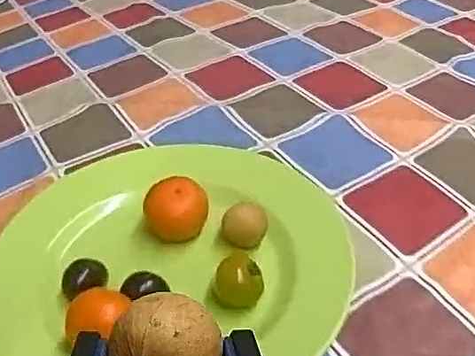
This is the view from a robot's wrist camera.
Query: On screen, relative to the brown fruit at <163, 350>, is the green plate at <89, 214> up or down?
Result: up
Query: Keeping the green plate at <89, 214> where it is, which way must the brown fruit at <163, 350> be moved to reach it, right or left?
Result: left
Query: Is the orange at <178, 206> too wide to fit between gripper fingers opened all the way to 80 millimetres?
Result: no
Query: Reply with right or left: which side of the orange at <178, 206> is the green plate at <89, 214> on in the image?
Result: left
